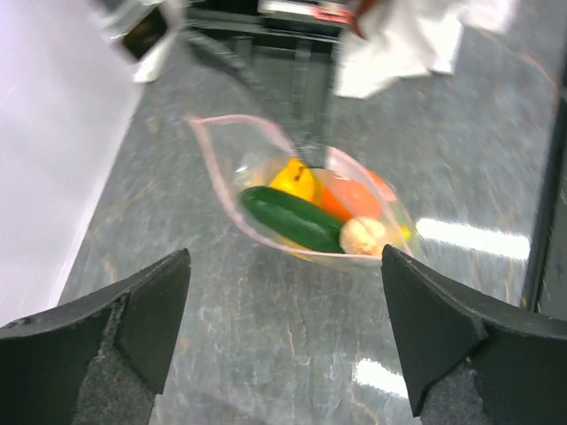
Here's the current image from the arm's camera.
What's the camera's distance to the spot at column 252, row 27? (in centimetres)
20.8
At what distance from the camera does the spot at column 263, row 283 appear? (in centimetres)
53.1
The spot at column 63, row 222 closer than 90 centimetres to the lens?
Yes.
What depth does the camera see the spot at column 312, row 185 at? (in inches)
15.5
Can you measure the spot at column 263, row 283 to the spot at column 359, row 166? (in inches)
13.3
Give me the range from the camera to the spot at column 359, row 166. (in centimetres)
23.6
